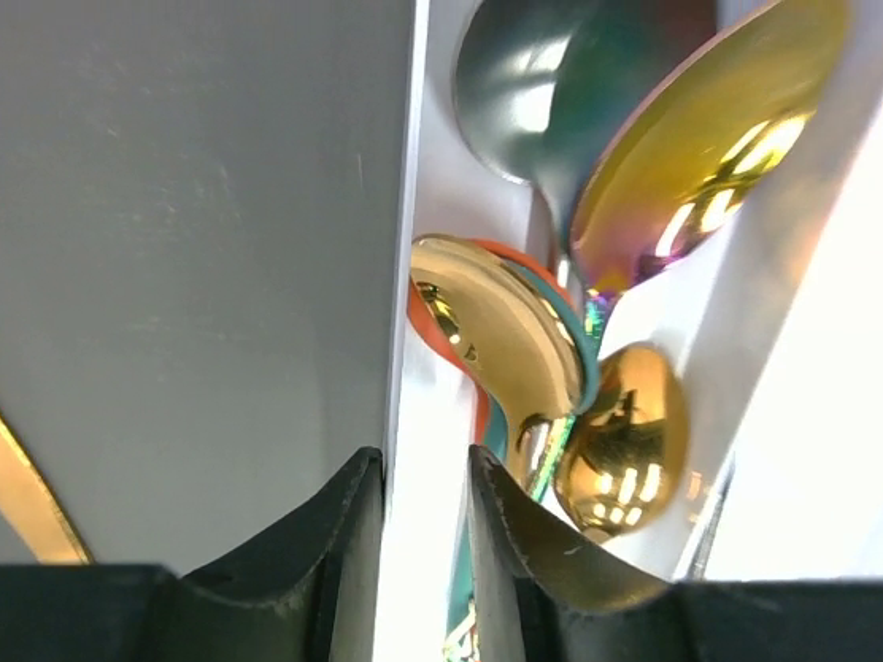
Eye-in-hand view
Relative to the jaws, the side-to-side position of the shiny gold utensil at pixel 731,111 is 5.5 cm to the right.
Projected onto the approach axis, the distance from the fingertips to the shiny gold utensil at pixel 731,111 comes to 2.7 cm.
